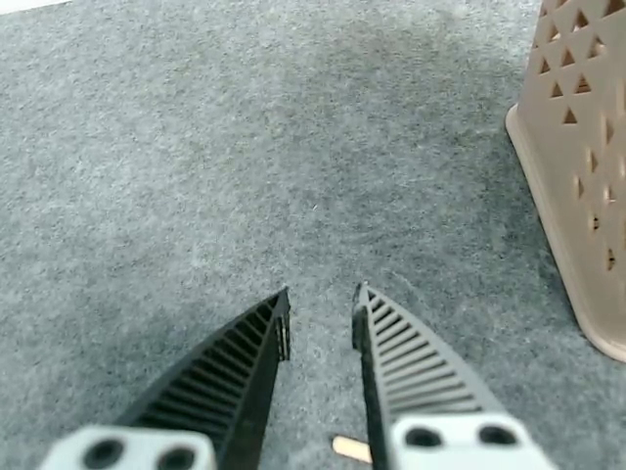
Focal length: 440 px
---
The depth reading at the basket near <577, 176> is 16.7 cm.
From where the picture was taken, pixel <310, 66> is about 28.5 cm away.
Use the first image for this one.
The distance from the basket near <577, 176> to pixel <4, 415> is 25.9 cm.
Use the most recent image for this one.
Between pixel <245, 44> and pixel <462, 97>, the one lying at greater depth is pixel <245, 44>.
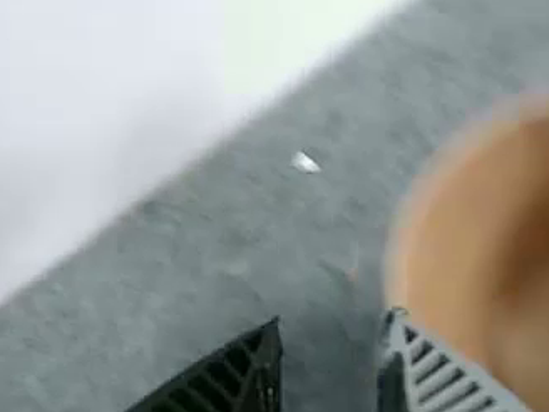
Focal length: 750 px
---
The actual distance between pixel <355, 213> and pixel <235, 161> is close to 8.4 cm.
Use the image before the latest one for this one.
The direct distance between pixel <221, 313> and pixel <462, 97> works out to 17.5 cm.
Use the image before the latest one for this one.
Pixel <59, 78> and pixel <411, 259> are 29.0 cm apart.
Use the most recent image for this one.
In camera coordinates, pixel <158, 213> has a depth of 43.9 cm.
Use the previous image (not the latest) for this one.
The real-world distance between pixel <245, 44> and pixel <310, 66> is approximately 5.7 cm.
